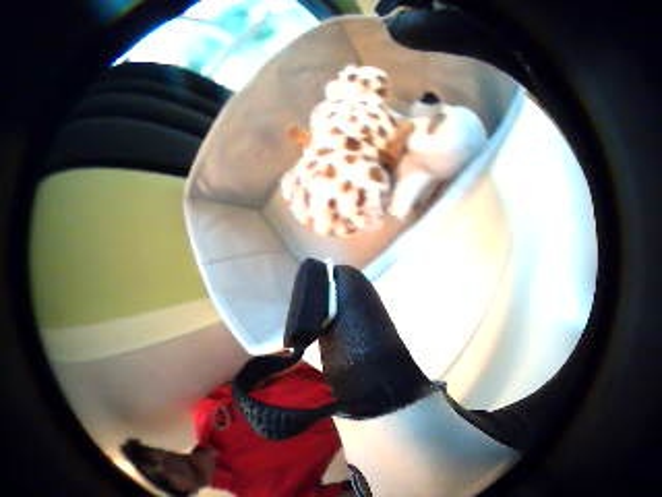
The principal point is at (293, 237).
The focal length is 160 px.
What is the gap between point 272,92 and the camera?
0.516 ft

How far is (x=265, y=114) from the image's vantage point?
0.179m

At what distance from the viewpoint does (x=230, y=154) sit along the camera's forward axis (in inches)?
7.91

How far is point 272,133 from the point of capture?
203 mm

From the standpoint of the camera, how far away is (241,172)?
0.762 ft

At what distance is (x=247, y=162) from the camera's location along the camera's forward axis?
22.4cm

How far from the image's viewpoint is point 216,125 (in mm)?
164
